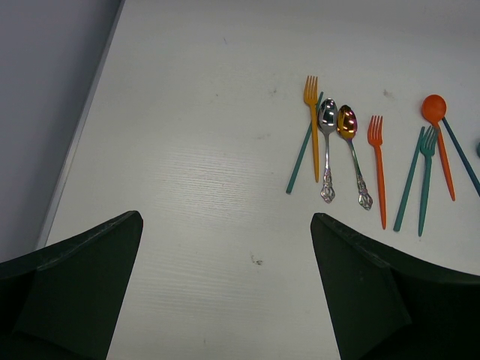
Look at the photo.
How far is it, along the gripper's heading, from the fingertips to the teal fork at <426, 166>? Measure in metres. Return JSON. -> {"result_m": 0.224}
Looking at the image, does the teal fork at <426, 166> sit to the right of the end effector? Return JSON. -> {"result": true}
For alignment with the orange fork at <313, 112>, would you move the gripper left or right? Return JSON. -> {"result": "right"}
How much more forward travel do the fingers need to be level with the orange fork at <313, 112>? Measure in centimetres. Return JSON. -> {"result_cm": 30.1}
